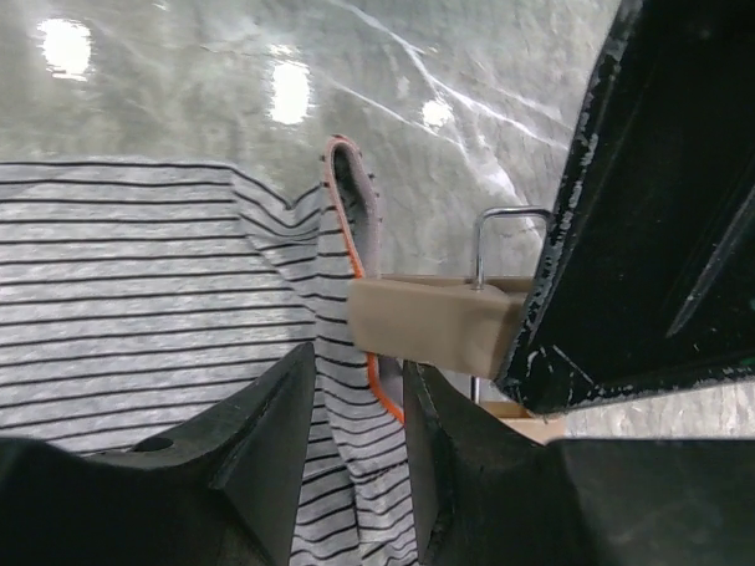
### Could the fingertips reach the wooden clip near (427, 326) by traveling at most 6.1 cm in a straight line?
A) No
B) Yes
B

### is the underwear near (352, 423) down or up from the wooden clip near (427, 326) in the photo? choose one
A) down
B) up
A

